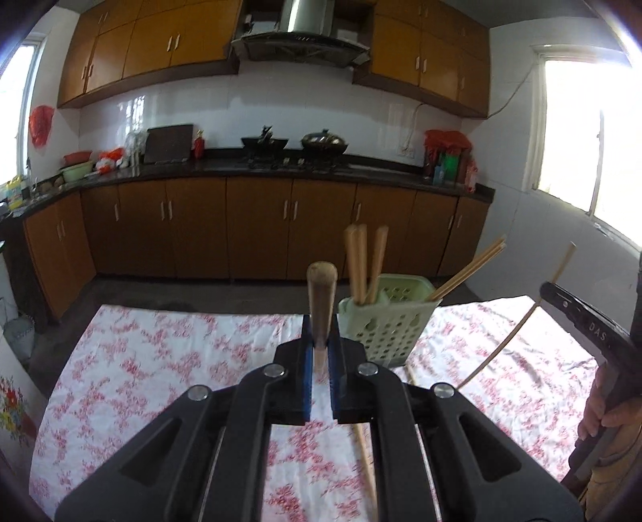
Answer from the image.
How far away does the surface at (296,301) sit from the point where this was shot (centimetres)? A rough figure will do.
150 cm.
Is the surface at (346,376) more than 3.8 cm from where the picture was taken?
Yes.
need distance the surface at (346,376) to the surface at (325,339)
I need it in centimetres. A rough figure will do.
3 cm.
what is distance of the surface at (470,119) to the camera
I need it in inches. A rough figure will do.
64 in.
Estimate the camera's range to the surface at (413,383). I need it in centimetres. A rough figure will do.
33 cm.
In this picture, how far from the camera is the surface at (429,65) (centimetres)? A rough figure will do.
120 cm.
